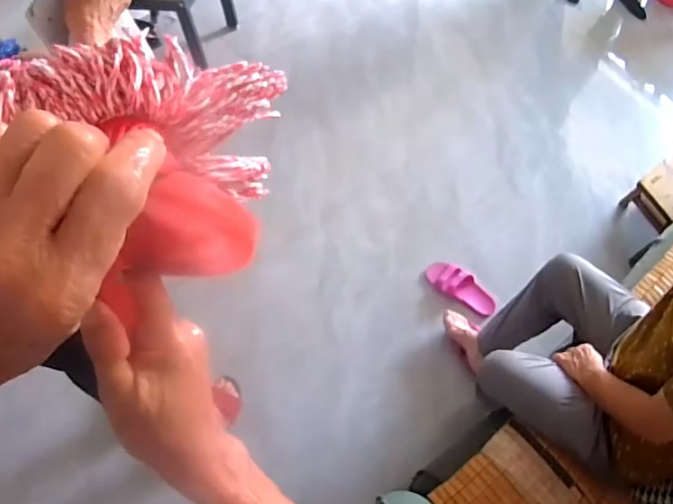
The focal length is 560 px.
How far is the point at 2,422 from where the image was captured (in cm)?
122.9

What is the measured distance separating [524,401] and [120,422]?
888 mm

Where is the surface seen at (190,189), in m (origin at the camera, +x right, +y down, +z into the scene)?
(-0.067, -0.029, 0.250)

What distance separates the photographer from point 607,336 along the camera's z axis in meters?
1.08

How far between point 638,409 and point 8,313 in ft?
3.06

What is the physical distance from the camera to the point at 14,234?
154mm

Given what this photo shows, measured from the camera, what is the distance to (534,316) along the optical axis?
1.25 metres

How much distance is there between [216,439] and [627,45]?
250.6 cm

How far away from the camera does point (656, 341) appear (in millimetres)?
842

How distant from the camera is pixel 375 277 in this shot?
1561 mm

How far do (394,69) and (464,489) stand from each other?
1.54 meters

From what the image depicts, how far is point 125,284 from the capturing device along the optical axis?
0.965ft

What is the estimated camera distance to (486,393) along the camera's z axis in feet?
3.42

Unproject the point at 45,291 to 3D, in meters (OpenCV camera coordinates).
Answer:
(-0.094, 0.012, 0.162)

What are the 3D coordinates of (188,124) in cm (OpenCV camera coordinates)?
(-6.5, -5.8, 23.8)

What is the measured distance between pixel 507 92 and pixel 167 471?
76.24 inches

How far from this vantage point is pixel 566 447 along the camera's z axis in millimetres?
955
